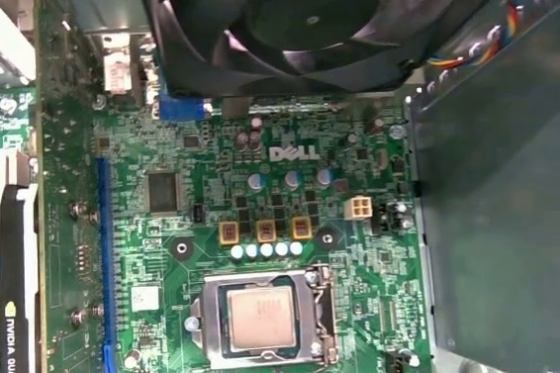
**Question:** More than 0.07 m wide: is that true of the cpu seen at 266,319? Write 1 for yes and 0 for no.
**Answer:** 0

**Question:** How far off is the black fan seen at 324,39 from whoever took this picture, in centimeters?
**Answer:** around 11.7 cm

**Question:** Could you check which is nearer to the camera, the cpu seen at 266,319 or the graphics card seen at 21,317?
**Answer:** the graphics card

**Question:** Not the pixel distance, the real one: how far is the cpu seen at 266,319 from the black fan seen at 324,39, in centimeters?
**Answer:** around 12.2 cm

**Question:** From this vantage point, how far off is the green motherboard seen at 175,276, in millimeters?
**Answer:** around 192 mm

